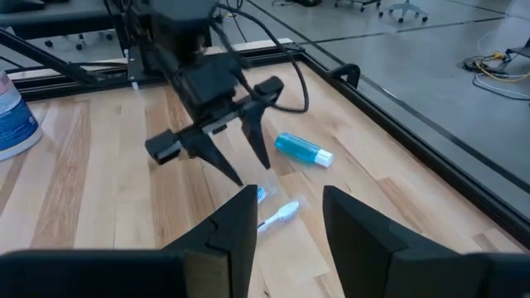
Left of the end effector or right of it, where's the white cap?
right
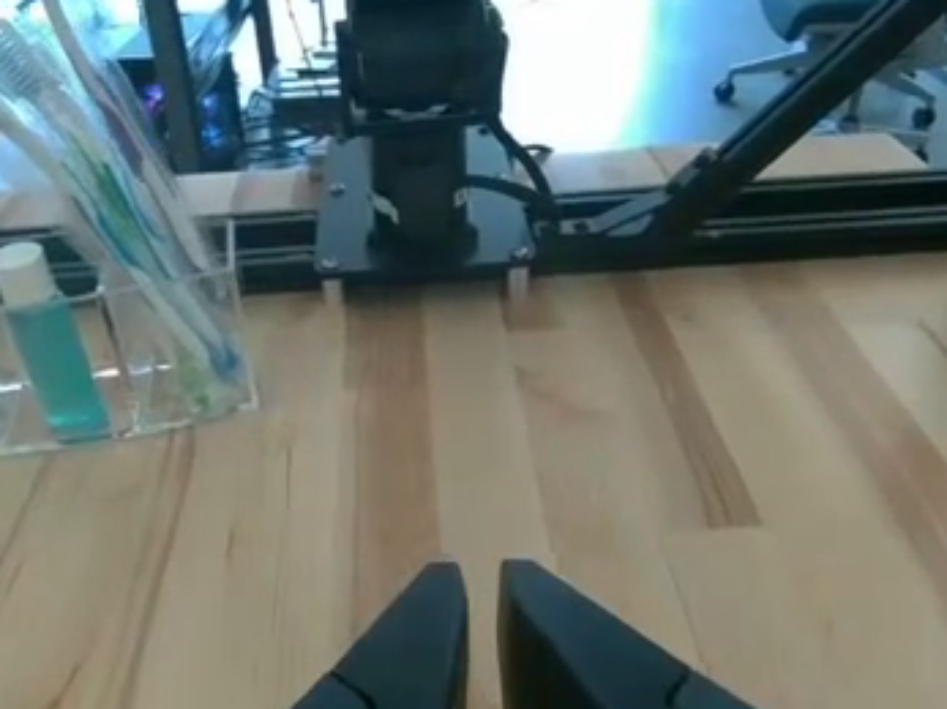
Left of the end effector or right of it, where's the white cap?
left
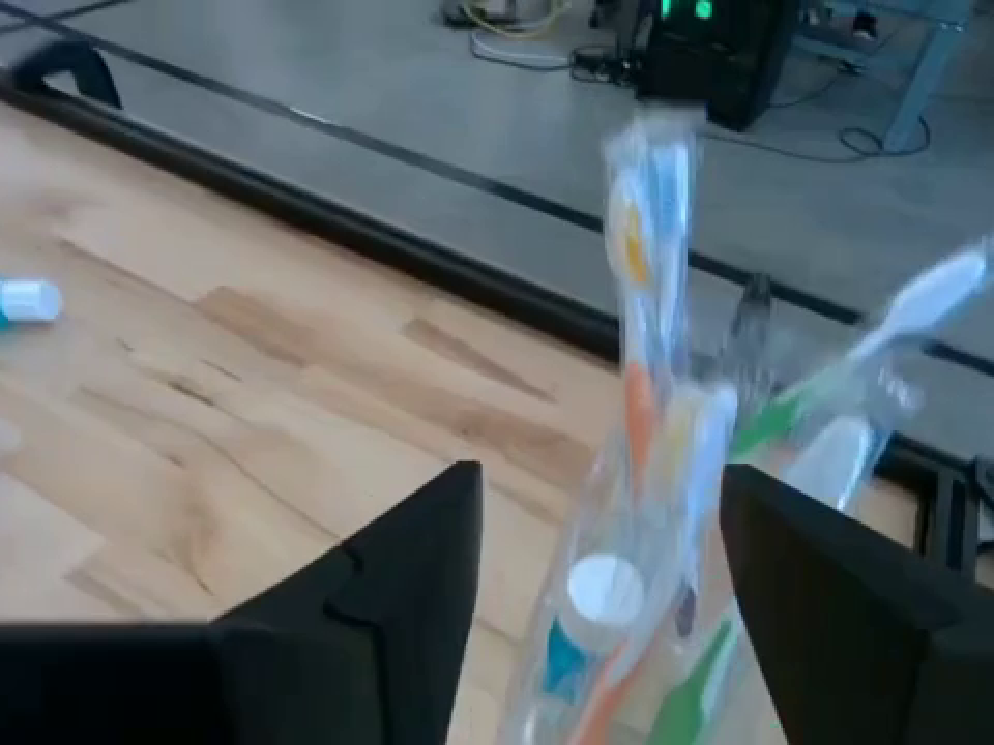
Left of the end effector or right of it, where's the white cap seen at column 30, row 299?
left
